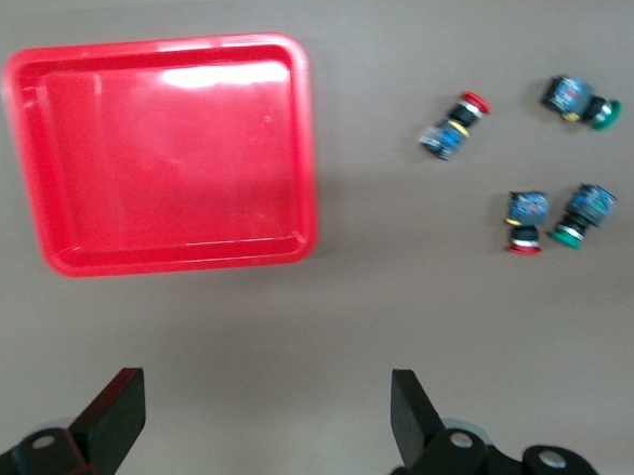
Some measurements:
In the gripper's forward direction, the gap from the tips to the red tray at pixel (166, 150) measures 0.35 metres.
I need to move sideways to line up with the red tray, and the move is 0.15 metres to the left.
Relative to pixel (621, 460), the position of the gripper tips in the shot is higher.
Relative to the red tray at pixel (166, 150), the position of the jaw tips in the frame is lower.
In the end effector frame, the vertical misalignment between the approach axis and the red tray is 0.11 metres up.
